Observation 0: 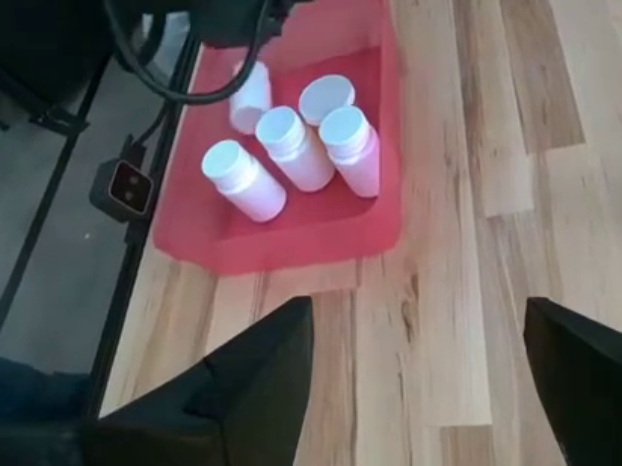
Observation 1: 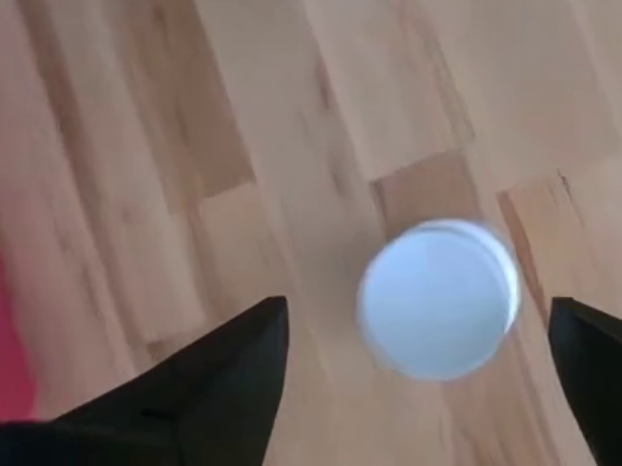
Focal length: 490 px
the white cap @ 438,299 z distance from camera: 11.1 cm
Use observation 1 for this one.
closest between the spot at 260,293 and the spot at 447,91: the spot at 447,91
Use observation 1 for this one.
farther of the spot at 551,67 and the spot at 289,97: the spot at 289,97
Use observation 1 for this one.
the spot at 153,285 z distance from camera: 23.0 cm
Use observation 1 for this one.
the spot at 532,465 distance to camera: 16.9 cm
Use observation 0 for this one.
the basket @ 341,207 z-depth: 41.1 cm
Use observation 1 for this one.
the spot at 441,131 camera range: 17.7 cm
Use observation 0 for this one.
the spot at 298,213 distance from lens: 42.9 cm
